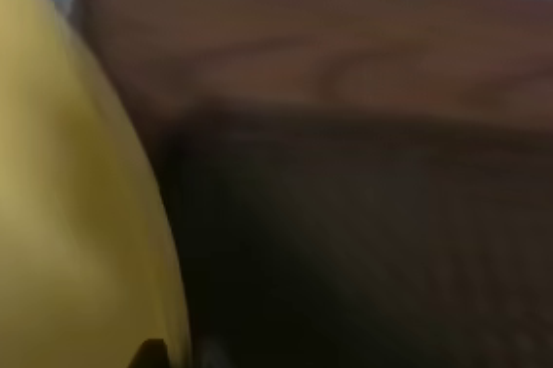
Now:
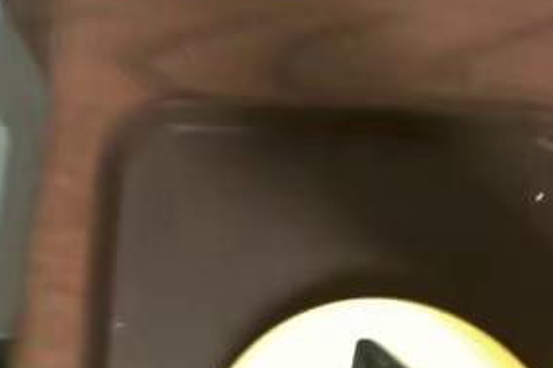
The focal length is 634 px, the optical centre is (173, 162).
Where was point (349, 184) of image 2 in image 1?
[409, 195]
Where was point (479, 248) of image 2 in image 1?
[546, 261]
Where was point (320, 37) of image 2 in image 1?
[362, 63]
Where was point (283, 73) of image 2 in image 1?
[330, 91]
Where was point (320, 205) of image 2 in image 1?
[383, 214]
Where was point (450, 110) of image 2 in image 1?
[495, 133]
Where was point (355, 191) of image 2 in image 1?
[416, 203]
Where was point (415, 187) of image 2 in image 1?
[474, 201]
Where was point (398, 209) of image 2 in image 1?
[460, 221]
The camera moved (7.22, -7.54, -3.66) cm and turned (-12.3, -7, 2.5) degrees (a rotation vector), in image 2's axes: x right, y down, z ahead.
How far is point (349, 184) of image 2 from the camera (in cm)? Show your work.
Match in image 1: (409, 195)
Lens distortion: small
Without the rotation = (409, 195) rotated by (12.3, 7, -2.5) degrees = (505, 43)
Shift in x = 505 - 349 = 156 px
Pixels from centre = 505 - 173 = 332 px
Depth = (focal length * move right - pixels from centre * move ahead) / shift = (634 * 7.22 - 332 * (-3.66)) / 156 = (4577.48 - (-1215.12)) / 156 = 5792.6 / 156 = 37.1 cm
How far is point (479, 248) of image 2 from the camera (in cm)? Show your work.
Match in image 1: (546, 261)
Lens distortion: small
Without the rotation = (546, 261) rotated by (12.3, 7, -2.5) degrees = (657, 107)
Shift in x = 657 - 479 = 178 px
Pixels from centre = 657 - 173 = 484 px
Depth = (focal length * move right - pixels from centre * move ahead) / shift = (634 * 7.22 - 484 * (-3.66)) / 178 = (4577.48 - (-1771.44)) / 178 = 6348.92 / 178 = 35.7 cm
